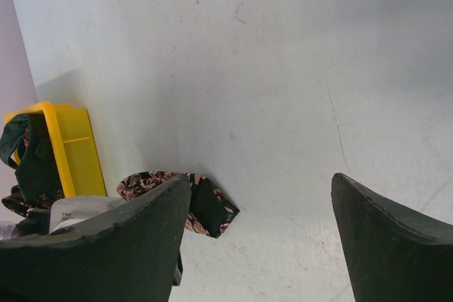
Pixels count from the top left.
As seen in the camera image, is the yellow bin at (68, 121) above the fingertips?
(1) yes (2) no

(1) yes

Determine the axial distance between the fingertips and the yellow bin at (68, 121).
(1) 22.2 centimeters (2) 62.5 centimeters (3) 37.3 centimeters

(1) 22.2 centimeters

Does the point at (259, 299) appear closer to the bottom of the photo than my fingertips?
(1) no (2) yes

(2) yes

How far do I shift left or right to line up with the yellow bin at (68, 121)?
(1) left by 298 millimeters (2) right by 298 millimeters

(1) left by 298 millimeters

